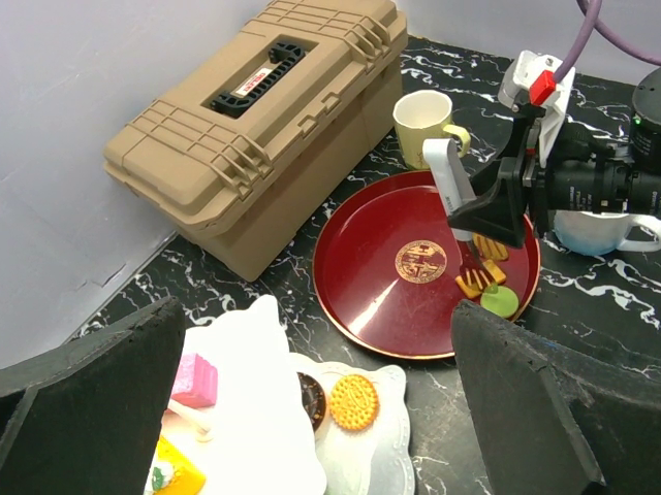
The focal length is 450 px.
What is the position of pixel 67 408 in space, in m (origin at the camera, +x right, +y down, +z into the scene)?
(-0.048, 0.030, 0.080)

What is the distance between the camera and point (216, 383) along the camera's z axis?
12.54 inches

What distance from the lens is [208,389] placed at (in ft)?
1.004

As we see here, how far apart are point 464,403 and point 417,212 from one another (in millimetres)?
284

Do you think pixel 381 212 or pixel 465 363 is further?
pixel 381 212

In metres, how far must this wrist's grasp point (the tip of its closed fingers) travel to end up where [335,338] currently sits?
0.458

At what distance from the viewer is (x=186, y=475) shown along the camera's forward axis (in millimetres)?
269

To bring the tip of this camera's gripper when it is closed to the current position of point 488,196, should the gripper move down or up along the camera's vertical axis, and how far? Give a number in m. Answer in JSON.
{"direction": "up", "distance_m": 0.066}

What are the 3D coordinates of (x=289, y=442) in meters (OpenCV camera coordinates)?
(-0.025, 0.122, 0.275)

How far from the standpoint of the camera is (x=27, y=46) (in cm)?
54.7

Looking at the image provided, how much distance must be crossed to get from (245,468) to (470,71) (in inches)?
31.21

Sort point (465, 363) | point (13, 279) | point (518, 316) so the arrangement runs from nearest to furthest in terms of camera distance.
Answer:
point (465, 363), point (518, 316), point (13, 279)

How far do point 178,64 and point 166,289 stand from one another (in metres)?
0.358

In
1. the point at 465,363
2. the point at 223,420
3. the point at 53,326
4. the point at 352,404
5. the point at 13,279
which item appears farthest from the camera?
the point at 53,326

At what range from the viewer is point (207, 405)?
1.009ft

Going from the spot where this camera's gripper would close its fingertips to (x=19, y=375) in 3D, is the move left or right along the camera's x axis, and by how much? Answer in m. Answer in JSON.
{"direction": "left", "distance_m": 0.053}

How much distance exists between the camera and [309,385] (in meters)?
0.406

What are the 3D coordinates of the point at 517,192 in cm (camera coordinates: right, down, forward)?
(15.4, -4.5, 36.9)

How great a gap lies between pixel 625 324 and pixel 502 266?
0.151m

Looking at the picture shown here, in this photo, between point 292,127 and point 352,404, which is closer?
point 352,404

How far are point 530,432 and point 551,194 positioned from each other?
1.070 ft

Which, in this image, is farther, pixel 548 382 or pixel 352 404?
pixel 352 404

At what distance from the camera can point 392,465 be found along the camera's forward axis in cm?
47.8

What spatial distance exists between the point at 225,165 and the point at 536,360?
483 millimetres

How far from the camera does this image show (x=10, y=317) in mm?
648

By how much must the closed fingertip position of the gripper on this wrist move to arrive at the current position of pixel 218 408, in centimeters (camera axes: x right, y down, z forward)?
(-7.4, 9.4, 16.0)

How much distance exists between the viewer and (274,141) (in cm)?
56.5
